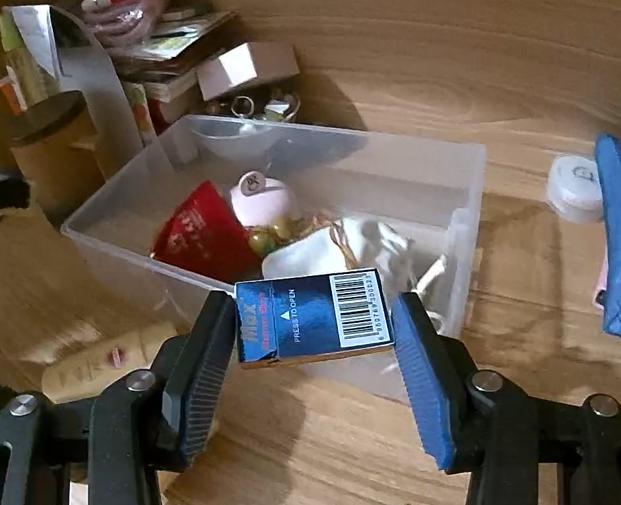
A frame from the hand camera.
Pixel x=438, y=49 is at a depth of 12.1 in.
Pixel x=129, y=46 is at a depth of 12.8 in.
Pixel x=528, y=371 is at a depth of 8.6 in.
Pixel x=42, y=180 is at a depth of 12.1 in.
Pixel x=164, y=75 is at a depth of 13.7 in.
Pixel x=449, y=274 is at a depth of 7.1 in.
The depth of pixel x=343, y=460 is 7.9 in.
